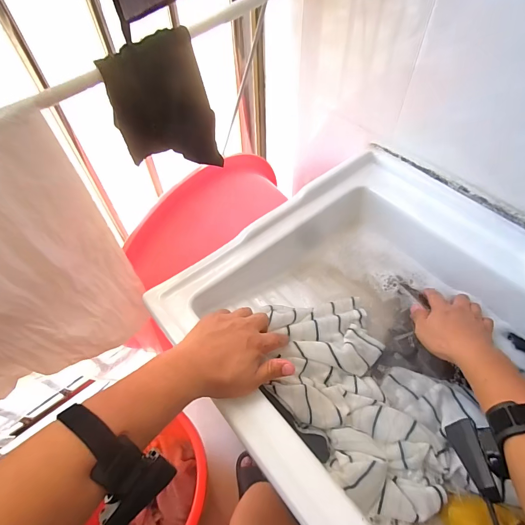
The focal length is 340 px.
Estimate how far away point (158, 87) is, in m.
0.436
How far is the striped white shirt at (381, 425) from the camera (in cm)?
46.1
